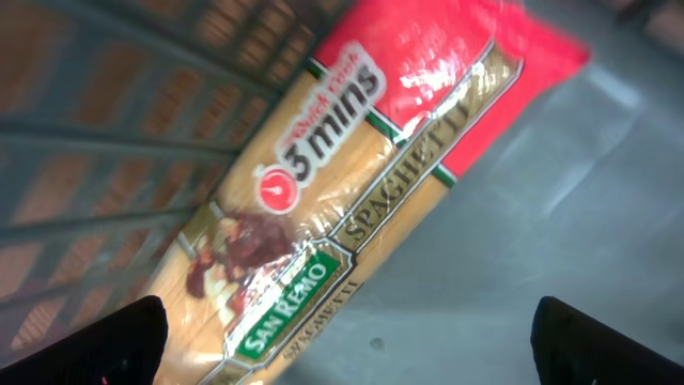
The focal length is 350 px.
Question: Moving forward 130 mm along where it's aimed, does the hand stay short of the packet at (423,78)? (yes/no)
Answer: no

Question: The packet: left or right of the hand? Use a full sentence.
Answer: The side of the gripper that the packet is on is the right.

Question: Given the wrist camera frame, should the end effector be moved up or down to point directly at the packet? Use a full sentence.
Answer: For the fingers to point right at the packet, the wrist-cam view says move up.

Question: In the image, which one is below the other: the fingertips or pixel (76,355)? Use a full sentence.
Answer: In the image, pixel (76,355) is below the fingertips.

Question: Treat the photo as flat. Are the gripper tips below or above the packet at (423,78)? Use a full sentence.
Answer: In the photo, the gripper tips are below the packet at (423,78).

